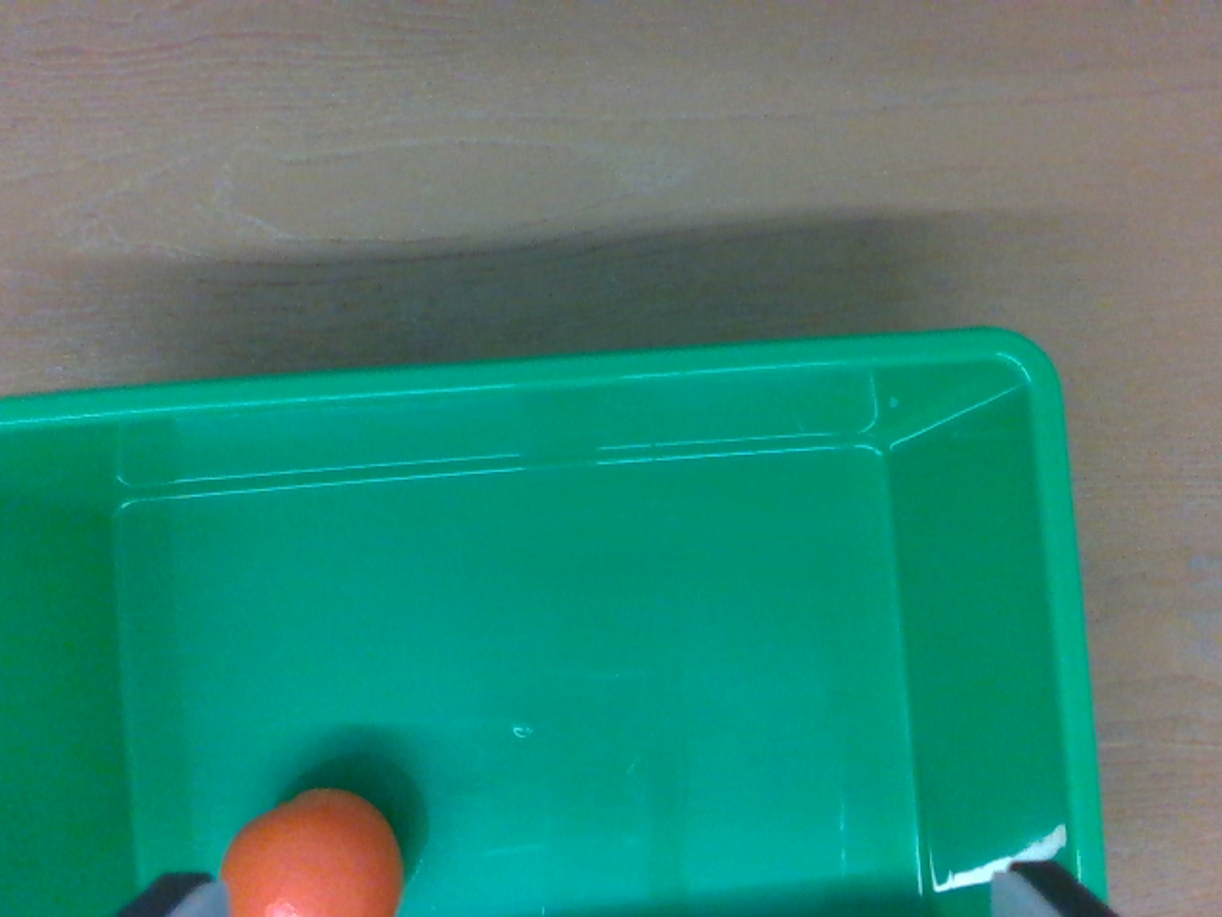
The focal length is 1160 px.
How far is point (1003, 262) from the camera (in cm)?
53.7
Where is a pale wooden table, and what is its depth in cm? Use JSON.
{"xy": [573, 134], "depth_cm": 53.6}
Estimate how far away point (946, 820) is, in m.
0.50
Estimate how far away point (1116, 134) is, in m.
0.54
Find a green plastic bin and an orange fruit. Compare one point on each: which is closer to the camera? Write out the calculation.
Green plastic bin: at (573, 373), depth ≈ 39.6 cm
Orange fruit: at (317, 862), depth ≈ 45.2 cm
Comparison: 39.6 < 45.2
Answer: green plastic bin
